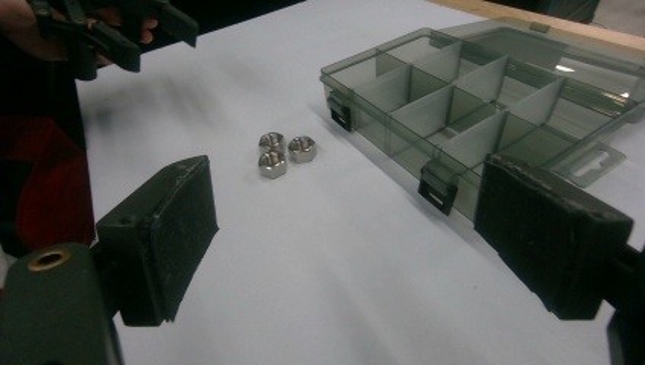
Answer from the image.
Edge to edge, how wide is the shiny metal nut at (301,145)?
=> 2.3 cm
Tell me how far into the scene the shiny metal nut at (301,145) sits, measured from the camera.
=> 28.1 cm
